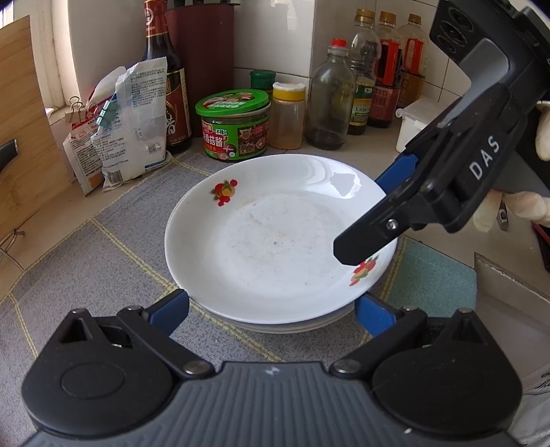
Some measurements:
Depth to the grey mat at (103,248), please.

9.0 inches

How far into the scene is the point at (85,190), counting from the camera?

11.1 inches

Is it more than 2.7 inches from the camera to the point at (167,298)? Answer yes or no.

yes

Please identify which of the point at (134,323) and the point at (133,114) is nearest the camera.

the point at (134,323)

Find the real distance, not the image one, between the point at (180,28) and the point at (167,298).

14.3 inches

Tell me how far it is between the grey mat at (103,248) and the point at (134,323).

7.8 inches

